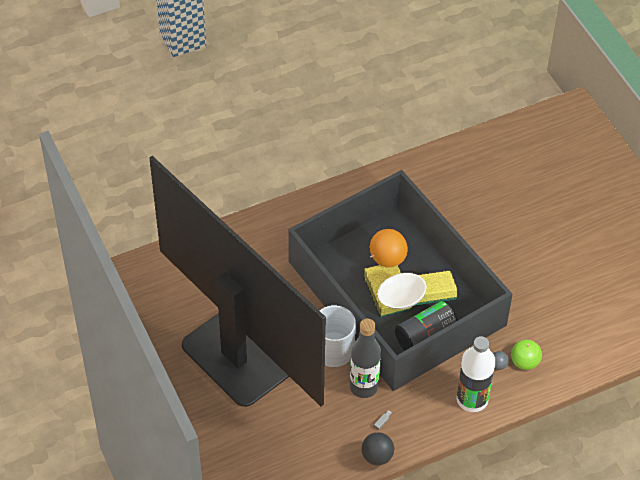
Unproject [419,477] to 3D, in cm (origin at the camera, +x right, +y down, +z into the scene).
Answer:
(25.5, 60.8, 423.8)

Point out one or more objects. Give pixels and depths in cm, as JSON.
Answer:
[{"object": "bowl", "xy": [402, 290], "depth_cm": 351.7}, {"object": "mug", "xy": [338, 335], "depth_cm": 353.5}]

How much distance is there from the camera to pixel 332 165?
4.845 metres

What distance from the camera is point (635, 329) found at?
3557 millimetres

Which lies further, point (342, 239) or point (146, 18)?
point (146, 18)

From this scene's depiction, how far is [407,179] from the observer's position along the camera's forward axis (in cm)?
364.2

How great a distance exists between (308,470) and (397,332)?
36.2cm

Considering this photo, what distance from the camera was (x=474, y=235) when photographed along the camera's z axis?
12.146 feet

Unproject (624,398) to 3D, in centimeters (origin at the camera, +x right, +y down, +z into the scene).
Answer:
(80.7, 42.0, 438.4)

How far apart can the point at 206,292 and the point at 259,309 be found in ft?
0.707

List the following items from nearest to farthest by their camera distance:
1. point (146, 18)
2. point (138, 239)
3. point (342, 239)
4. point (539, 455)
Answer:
point (342, 239) → point (539, 455) → point (138, 239) → point (146, 18)

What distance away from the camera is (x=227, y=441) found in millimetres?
3383

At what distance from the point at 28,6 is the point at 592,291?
7.746ft

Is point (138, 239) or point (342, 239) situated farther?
point (138, 239)

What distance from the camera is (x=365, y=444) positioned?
10.895 ft

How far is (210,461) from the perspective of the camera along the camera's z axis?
11.009ft

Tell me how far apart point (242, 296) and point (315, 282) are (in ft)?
1.034

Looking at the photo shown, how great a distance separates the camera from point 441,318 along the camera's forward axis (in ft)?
11.449
